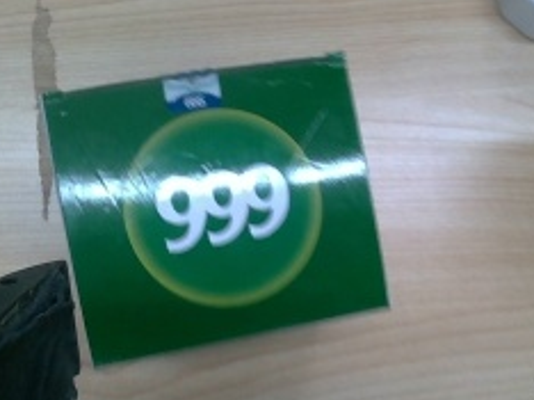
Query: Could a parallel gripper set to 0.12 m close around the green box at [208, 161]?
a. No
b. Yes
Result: b. Yes
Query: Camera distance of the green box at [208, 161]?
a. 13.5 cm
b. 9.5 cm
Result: a. 13.5 cm
